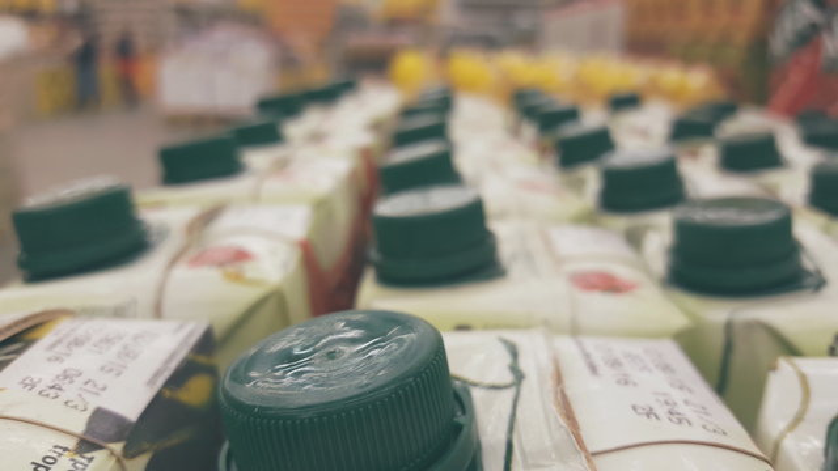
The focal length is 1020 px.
(1) Calculate the distance from the green plastic cap at (735, 246) to the green screw cap at (77, 230).
A. 10.2 cm B. 17.2 cm
Solution: B
(2) How far away from the viewer does the green screw cap at (77, 230) sit?
A. 27.4 cm B. 14.0 cm C. 53.7 cm
Solution: A
(3) What's the straight distance from point (5, 365) over to point (778, 263)?
A. 32.3 cm B. 98.4 cm C. 56.4 cm D. 18.5 cm
Solution: D
(4) Which one is farther, camera-wise: the green plastic cap at (735, 246) or point (5, 365)?
A. the green plastic cap at (735, 246) B. point (5, 365)
Solution: A
(5) Depth reading at point (482, 253)?
A. 27.0 cm B. 52.0 cm
Solution: A
